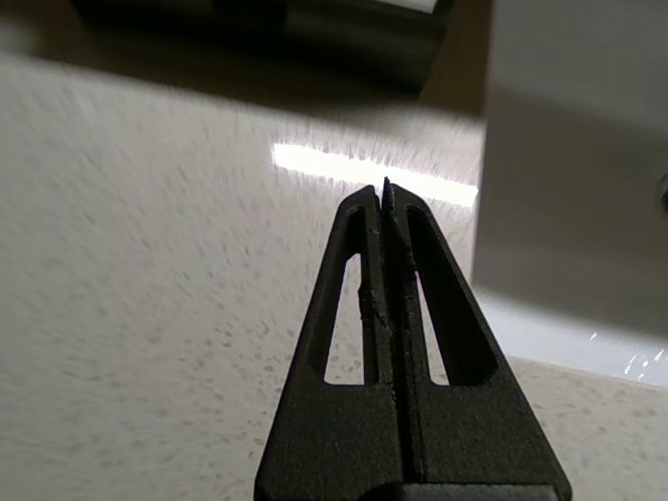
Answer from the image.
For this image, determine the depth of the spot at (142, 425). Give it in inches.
Somewhere near 10.7 in.

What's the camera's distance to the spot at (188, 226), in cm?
31.0 cm from the camera.

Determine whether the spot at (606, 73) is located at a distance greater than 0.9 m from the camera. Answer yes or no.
no

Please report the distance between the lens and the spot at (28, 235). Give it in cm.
About 29.8 cm from the camera.

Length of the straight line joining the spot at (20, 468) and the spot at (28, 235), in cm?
About 11.3 cm apart.

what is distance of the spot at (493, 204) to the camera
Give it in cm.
Maybe 47.8 cm.

